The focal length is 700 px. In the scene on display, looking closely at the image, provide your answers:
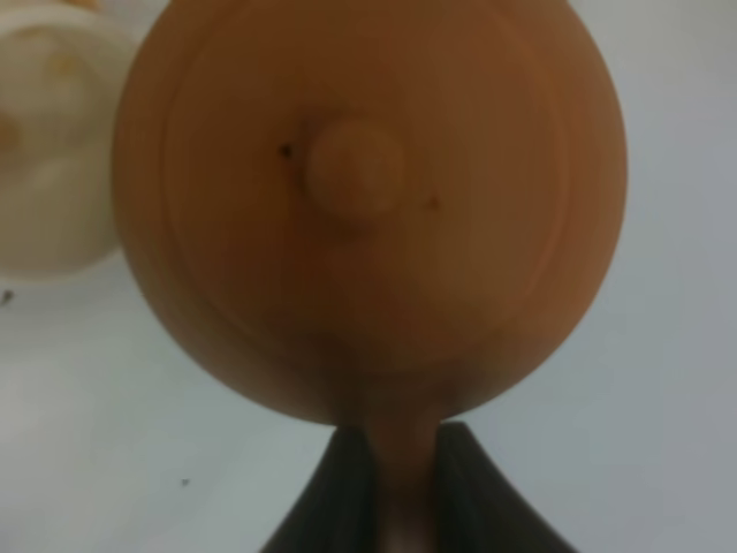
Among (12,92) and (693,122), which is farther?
(693,122)

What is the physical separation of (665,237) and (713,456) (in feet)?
0.44

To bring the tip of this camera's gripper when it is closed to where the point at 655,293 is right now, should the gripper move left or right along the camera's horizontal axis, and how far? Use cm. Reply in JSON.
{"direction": "right", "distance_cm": 16.1}

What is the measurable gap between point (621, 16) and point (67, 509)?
35.4 centimetres

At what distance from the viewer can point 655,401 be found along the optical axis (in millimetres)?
418

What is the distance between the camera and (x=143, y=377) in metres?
0.25

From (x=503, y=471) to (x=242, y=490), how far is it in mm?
216

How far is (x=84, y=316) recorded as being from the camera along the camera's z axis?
218mm

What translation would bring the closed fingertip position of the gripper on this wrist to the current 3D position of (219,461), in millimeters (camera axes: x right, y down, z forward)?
(-67, 49, 181)

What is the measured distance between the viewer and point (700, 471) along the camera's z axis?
41.8cm

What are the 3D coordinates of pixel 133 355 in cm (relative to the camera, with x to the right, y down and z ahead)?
(-8.1, 2.7, 24.0)

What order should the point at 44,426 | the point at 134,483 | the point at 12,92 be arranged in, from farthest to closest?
1. the point at 134,483
2. the point at 44,426
3. the point at 12,92

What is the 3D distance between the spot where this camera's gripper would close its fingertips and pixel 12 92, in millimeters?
123

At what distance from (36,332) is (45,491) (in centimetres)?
6.1

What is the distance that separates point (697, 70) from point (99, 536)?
13.98 inches

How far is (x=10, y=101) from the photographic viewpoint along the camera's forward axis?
0.17m

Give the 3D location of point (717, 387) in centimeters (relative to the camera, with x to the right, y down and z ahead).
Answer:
(19.8, 6.3, 40.5)

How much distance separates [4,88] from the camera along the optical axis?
0.543ft

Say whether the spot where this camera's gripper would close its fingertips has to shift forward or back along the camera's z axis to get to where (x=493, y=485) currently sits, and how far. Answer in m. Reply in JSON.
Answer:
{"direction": "back", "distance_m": 0.027}

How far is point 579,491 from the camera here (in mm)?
449

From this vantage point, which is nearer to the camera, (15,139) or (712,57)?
(15,139)

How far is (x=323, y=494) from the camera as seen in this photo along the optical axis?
0.09 m

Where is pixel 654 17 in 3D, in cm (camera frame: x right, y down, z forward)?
(14.9, -13.7, 37.4)

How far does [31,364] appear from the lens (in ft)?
0.69

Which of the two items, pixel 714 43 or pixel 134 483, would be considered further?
pixel 714 43

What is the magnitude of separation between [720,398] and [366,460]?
0.37m

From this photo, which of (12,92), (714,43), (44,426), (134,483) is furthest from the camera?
(714,43)
